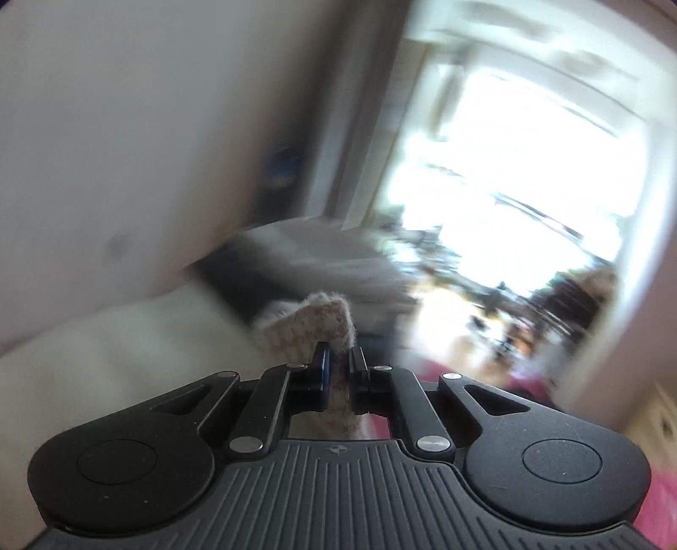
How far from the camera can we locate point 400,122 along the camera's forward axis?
1656mm

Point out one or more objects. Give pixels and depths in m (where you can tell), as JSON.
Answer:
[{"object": "bright overexposed window", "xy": [520, 169]}, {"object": "plain pale wall", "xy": [126, 126], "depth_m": 0.716}]

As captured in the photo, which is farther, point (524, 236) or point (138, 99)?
point (524, 236)

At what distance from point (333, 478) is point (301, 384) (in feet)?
0.160

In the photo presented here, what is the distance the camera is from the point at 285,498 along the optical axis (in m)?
0.046

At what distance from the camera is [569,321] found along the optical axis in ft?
5.234

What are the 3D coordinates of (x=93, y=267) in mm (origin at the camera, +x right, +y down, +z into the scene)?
(-820, -44, 827)

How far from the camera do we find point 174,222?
1.088 m

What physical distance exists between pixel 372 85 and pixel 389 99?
11.1 cm

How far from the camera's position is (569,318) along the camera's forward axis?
1604mm

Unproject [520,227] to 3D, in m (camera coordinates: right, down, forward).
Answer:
(1.715, -0.507, 2.657)

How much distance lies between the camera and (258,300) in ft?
1.042

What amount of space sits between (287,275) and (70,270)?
0.898 m

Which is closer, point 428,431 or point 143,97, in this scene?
point 428,431

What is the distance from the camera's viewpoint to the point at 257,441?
61mm

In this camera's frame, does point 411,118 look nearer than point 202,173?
No

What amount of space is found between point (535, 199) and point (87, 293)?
10.970 feet

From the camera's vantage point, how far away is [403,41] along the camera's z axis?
3.916ft
